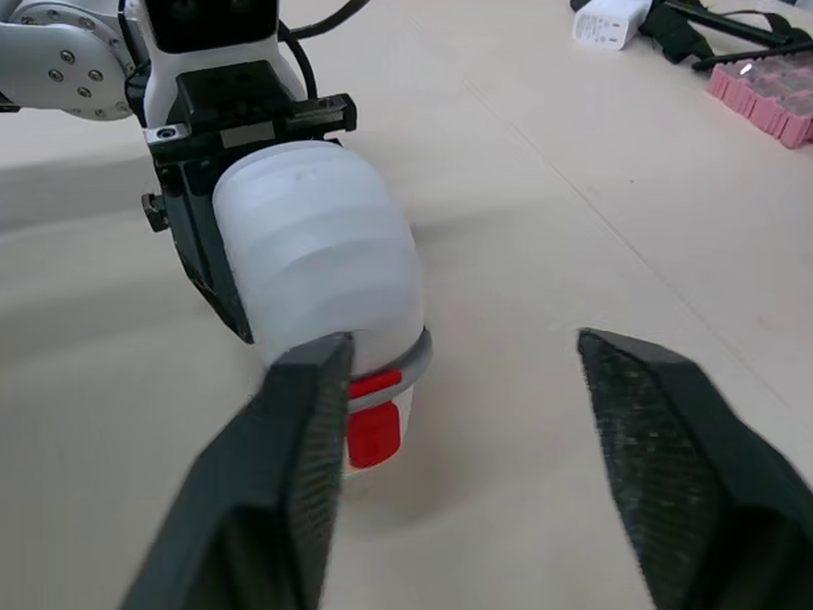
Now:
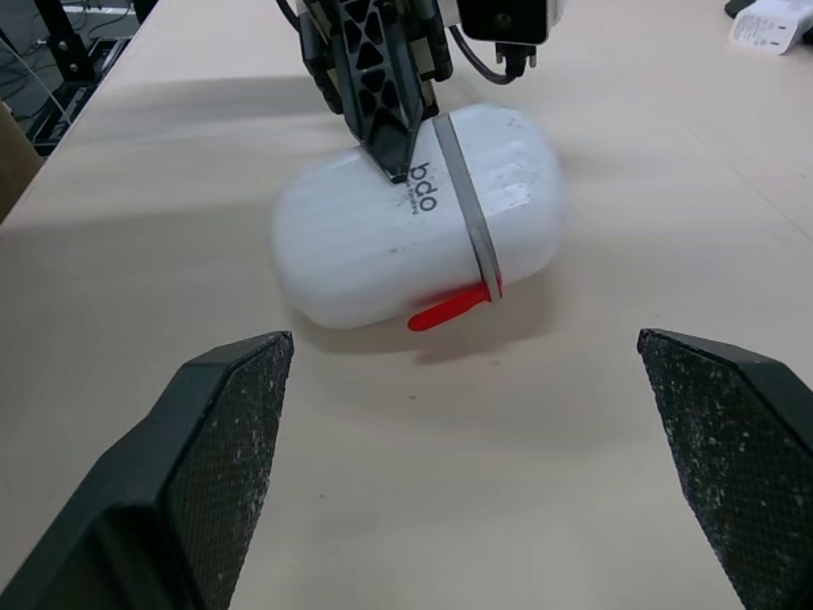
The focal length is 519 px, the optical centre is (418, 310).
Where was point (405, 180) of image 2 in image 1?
moved
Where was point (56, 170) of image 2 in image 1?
out of view
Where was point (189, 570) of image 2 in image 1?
on the gripper
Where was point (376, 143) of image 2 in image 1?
moved
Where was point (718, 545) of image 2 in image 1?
on the gripper
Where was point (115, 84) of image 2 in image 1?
out of view
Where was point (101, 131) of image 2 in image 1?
out of view
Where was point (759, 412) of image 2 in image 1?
on the gripper
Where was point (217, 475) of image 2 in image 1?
on the gripper
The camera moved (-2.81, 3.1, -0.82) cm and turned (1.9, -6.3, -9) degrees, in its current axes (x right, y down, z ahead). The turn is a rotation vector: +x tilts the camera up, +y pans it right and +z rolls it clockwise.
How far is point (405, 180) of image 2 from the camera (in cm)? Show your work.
In image 1: it moved, so can't triangulate
Depth ≈ 19.1 cm
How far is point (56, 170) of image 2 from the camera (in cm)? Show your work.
In image 1: out of view, so can't triangulate
Depth ≈ 30.9 cm
